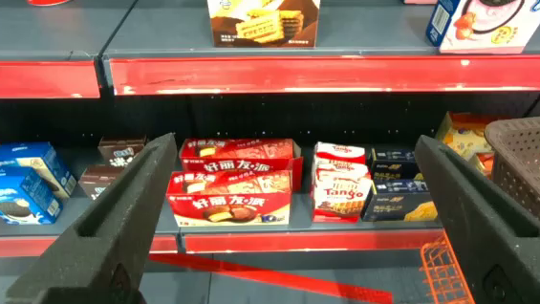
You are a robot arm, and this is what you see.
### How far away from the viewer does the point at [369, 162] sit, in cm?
64.8 centimetres

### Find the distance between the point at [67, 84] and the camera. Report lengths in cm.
32.7 centimetres

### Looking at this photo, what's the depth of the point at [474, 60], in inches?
13.1 inches

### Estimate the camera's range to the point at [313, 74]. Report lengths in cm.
32.5 centimetres

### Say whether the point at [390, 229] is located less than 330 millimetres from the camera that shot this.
No

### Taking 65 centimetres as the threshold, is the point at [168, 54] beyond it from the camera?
No

